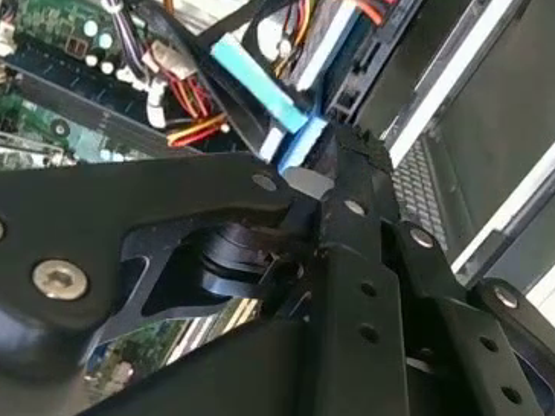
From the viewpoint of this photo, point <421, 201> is 28 cm away.
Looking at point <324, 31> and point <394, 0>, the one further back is point <324, 31>.
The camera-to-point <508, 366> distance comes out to 9 cm.
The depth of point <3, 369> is 7 cm.
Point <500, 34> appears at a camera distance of 32 cm.
